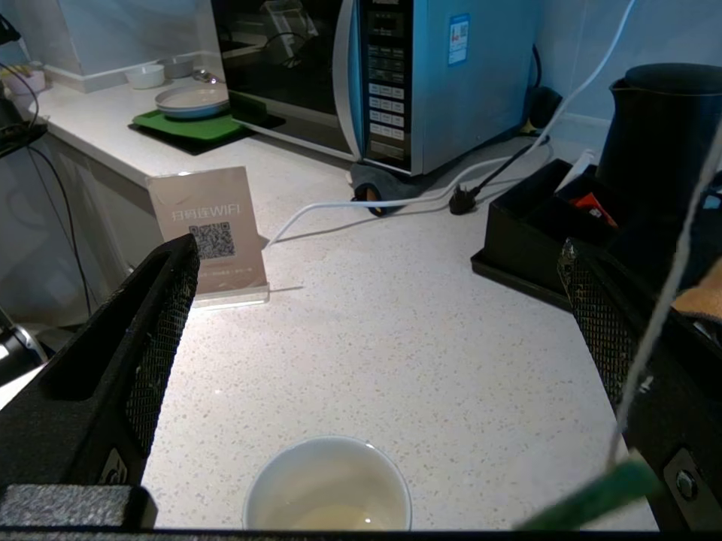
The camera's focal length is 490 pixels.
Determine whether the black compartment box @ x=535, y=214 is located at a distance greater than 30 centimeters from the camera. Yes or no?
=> yes
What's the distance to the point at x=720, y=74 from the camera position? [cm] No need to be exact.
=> 55 centimeters
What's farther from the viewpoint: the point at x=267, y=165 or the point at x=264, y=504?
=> the point at x=267, y=165
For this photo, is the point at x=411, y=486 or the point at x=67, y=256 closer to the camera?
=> the point at x=411, y=486
